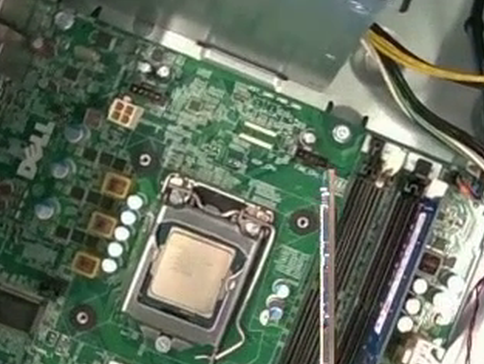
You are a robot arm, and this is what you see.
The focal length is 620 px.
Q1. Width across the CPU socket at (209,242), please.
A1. About 5.1 centimetres, judging by the image.

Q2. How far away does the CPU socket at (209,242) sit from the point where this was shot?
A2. Close to 26.9 centimetres.

